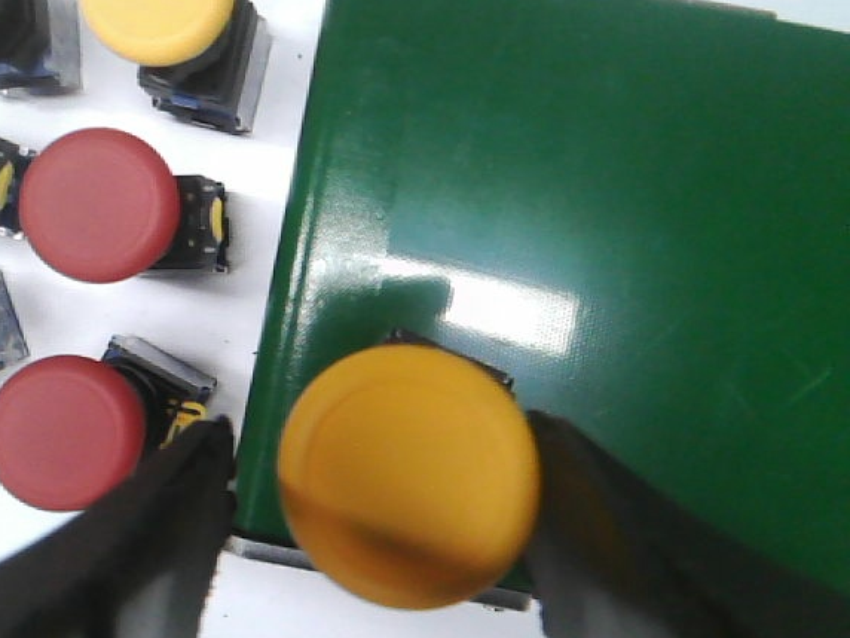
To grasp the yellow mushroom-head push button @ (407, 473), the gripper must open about 3.8 cm.
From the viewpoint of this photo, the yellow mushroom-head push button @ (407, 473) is 10.3 cm away.
